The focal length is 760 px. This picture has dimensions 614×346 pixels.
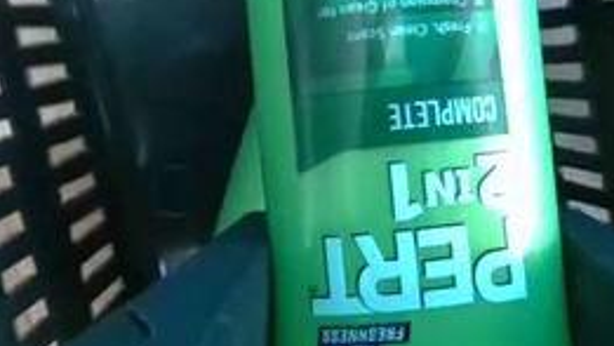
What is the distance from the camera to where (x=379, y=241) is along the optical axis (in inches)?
3.47

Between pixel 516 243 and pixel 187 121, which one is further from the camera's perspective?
pixel 187 121

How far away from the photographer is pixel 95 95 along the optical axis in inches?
5.86

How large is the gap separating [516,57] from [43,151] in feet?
0.258

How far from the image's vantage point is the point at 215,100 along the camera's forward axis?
15.2 centimetres

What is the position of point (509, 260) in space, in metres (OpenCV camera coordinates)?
(0.024, 0.010, 0.089)

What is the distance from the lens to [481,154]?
8.8cm

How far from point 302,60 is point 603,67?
0.062 metres

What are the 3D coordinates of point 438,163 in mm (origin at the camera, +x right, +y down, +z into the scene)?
(15, -1, 87)

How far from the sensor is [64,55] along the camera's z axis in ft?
0.461

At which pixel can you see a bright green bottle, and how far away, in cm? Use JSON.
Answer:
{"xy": [398, 36], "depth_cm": 8.7}

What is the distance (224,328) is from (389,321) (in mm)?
21

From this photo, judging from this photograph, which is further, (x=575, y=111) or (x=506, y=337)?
(x=575, y=111)

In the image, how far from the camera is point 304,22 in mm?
91

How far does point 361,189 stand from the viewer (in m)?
0.089

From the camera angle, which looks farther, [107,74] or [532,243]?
[107,74]

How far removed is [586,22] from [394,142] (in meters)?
0.059

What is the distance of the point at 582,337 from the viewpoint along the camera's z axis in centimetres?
9.2
